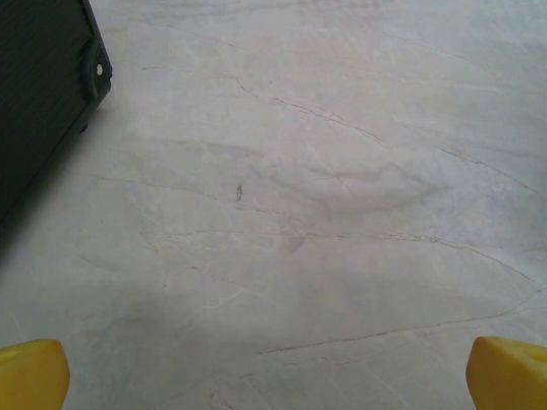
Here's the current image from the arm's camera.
How far does the spot at (x=170, y=296) lie from the point of view of this shot? Reply in plain English.
=> The depth is 16.5 cm.
Depth order question: does the spot at (x=290, y=157) come after the spot at (x=469, y=318) going away from the camera? Write 1 for yes and 0 for no.
=> 1
Need the farther of the spot at (x=478, y=61) and the spot at (x=53, y=66) from the camera. Reply in plain English.
=> Probably the spot at (x=478, y=61).
Tell me how far into the scene the spot at (x=465, y=299) sits, measured from the camera. Reply in plain English.
=> 16.4 cm, roughly.
